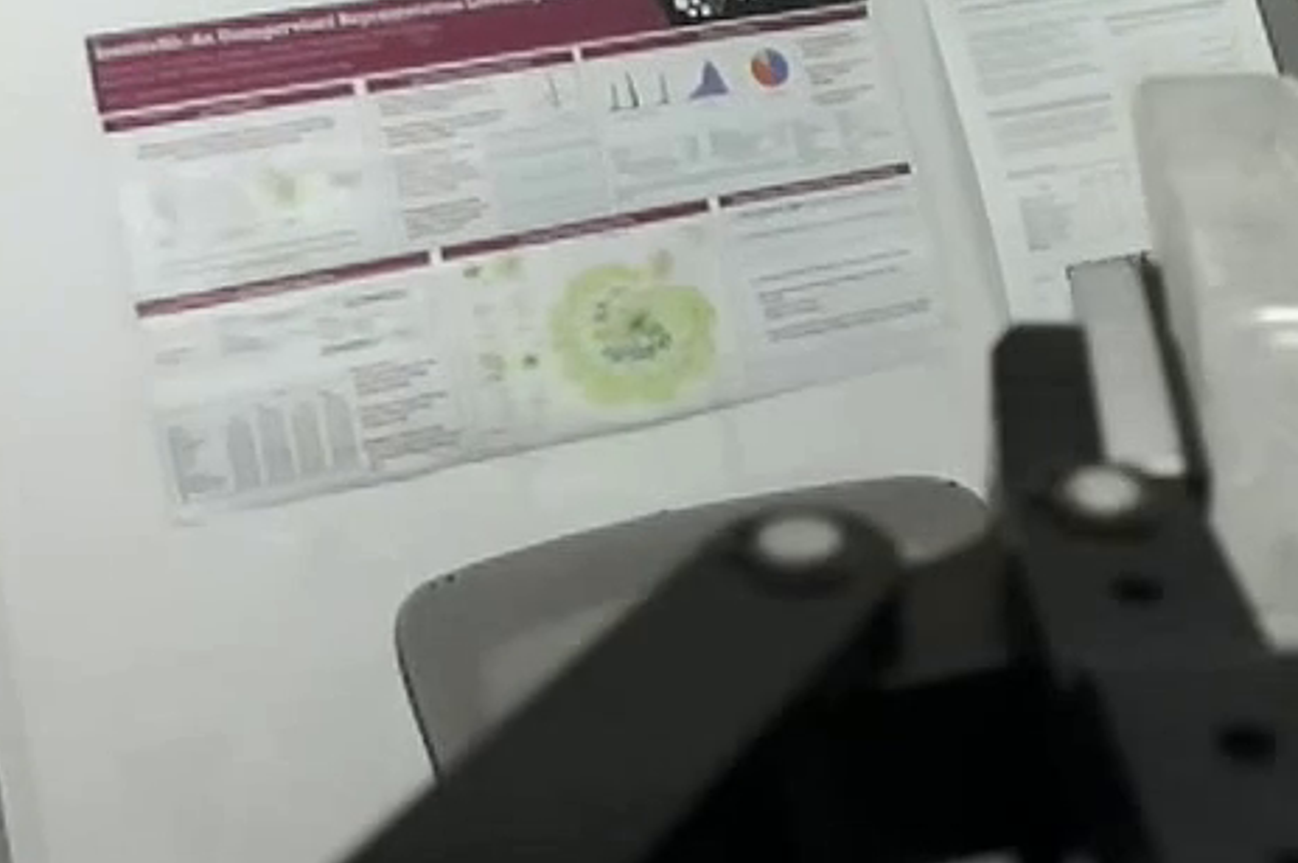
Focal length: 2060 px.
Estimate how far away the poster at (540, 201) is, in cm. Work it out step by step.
Actual span ≈ 80.0 cm
Opposite edges: (133, 278), (904, 133)
Apparent span = √((904 - 133)² + (278 - 133)²) = 785 px
Distance from the camera = focal length × actual span / apparent span = 2060 × 80.0 / 785 = 209.9 cm
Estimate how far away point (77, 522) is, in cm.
194.3
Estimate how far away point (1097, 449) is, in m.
0.140
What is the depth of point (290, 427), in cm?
202.1
